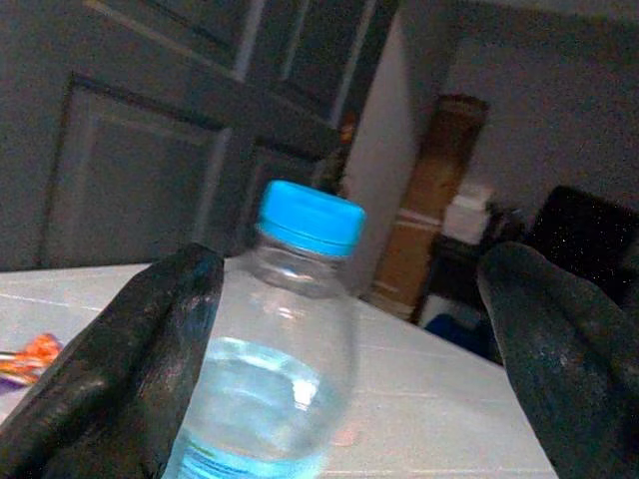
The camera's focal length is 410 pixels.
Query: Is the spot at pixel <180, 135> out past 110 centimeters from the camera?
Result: No
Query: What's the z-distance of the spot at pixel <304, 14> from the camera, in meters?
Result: 0.769 meters.
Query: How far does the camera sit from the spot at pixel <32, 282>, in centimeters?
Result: I'd estimate 44.3 centimeters.
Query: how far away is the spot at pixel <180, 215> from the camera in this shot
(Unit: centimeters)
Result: Maybe 66.6 centimeters.
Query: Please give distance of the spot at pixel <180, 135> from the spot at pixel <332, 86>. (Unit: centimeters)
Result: About 44.1 centimeters.
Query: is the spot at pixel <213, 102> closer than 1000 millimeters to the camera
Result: Yes
